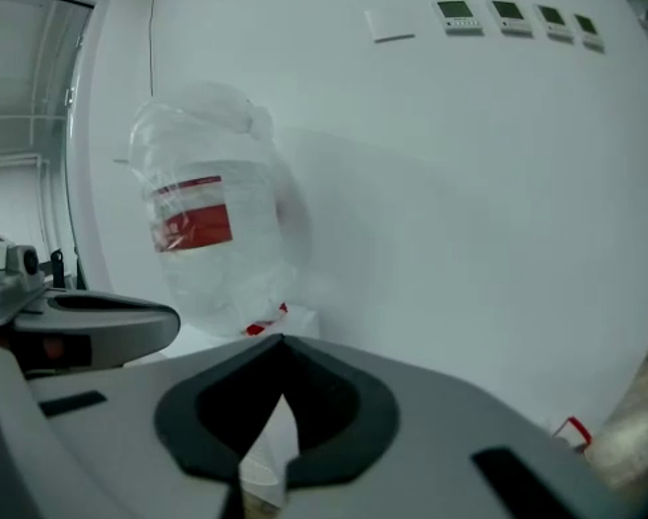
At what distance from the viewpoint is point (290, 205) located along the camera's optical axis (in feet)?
1.391

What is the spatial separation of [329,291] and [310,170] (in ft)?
0.878

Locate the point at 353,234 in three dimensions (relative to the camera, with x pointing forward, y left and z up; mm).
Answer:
(403, -61, 50)

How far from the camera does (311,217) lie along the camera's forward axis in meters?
0.418

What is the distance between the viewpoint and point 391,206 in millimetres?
365

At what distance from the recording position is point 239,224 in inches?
10.93

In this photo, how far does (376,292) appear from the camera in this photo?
426 mm

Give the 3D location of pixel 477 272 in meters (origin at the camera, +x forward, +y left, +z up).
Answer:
(0.350, -0.295, -0.030)

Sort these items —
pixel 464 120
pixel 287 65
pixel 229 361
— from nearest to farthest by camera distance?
pixel 229 361 → pixel 464 120 → pixel 287 65

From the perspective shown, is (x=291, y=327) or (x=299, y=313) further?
(x=299, y=313)

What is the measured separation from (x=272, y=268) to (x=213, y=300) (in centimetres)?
11.8

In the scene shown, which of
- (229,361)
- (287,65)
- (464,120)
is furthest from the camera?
(287,65)

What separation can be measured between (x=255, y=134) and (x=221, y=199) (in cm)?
11.1

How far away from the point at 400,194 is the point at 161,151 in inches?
15.78

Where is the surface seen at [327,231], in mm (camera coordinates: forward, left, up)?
(418, -7, 58)

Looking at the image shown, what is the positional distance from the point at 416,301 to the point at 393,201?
0.683 ft

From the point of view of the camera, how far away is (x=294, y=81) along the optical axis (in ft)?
1.083

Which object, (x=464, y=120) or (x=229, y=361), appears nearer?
(x=229, y=361)

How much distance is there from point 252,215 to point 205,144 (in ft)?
0.414

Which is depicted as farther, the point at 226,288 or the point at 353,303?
the point at 353,303

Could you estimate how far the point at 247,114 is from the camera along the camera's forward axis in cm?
22.1

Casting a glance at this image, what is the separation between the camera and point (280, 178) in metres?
0.411

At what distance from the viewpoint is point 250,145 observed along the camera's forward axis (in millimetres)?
254
